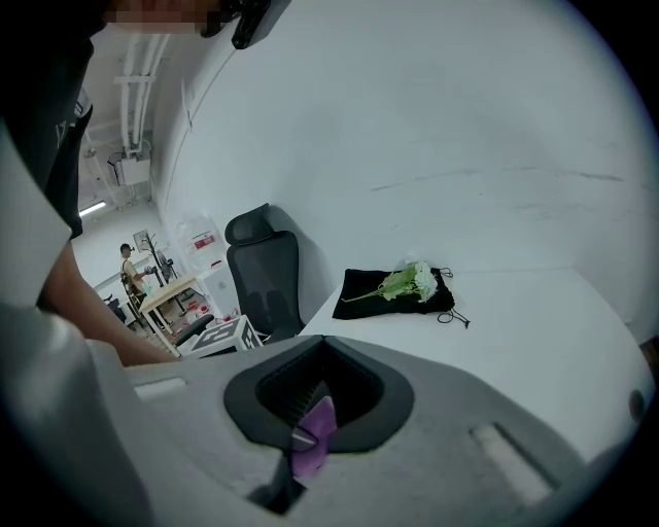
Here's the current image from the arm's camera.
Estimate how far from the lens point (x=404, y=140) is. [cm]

34.7 cm

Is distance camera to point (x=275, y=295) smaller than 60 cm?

No

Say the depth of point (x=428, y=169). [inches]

13.8 in

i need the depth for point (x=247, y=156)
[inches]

25.5 in

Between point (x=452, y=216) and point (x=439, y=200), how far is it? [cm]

6.3 cm

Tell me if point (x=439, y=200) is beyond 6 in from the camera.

Yes

